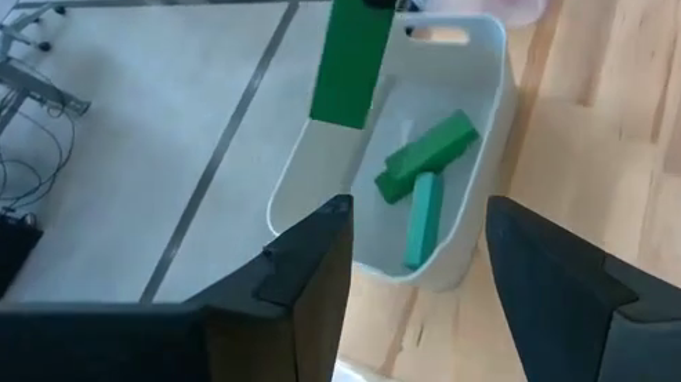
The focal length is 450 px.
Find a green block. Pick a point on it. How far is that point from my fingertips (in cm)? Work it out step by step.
Where the fingertips would meet: at (428, 218), depth ≈ 11.0 cm
Green block: at (358, 32), depth ≈ 17.4 cm
Ahead = object depth - fingertip depth = 17.4 - 11.0 = 6.4 cm
Right of the fingertips ≈ -2.1 cm
Down from the fingertips ≈ -6.1 cm
Total distance = √(ahead² + right² + down²) = √(6.4² + (-2.1)² + (-6.1)²) = 9.1 cm
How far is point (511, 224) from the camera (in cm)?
9.1
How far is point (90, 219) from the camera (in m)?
2.184
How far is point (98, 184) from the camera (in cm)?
228.7
